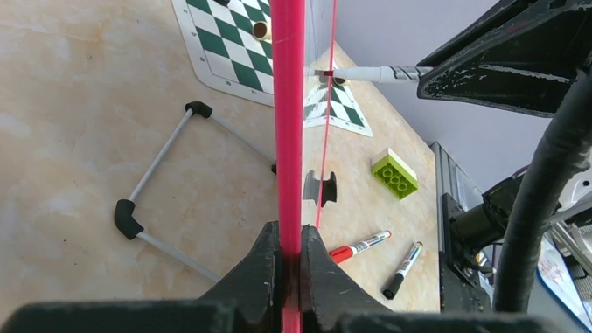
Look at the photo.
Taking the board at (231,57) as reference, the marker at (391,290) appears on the right side in the photo.
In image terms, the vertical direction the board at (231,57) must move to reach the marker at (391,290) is down.
